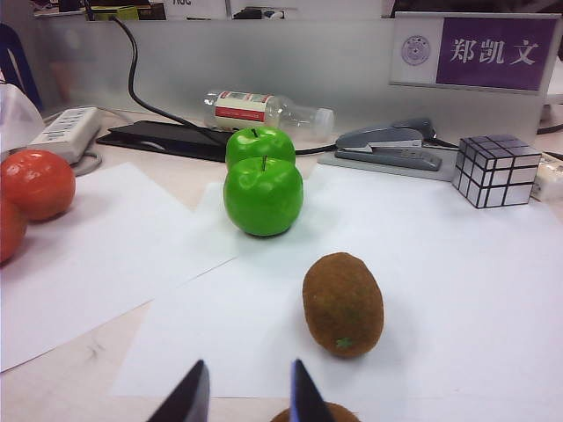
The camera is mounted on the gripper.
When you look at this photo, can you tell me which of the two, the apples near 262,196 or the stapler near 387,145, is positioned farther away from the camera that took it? The stapler
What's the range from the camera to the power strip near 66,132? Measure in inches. 22.9 in
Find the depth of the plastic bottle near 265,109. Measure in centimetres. 59.5 cm
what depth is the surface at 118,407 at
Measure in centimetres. 25.0 cm
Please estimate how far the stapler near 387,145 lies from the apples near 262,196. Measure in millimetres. 226 mm
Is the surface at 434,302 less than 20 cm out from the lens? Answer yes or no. No
